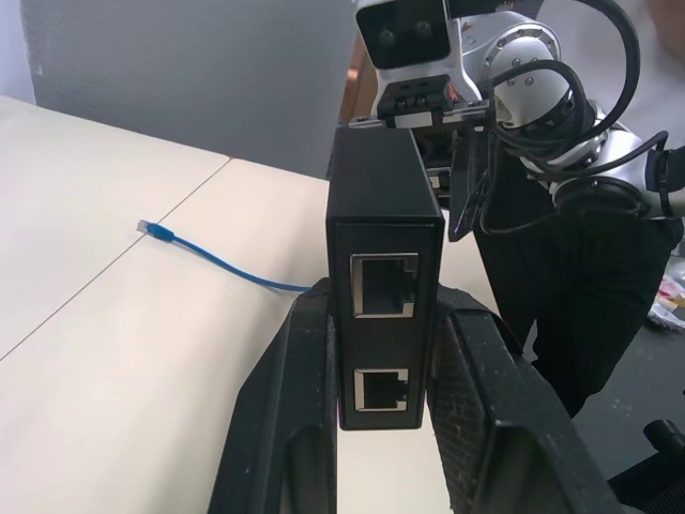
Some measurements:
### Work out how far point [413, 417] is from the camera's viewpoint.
Approx. 9.3 cm

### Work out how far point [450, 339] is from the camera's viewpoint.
Approx. 7.3 cm

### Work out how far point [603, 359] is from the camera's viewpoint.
Approx. 87.4 cm

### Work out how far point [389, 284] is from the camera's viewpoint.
Approx. 7.8 cm

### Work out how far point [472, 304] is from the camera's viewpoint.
Approx. 8.2 cm

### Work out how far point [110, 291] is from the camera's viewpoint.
Approx. 39.6 cm

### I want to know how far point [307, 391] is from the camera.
Approx. 6.2 cm

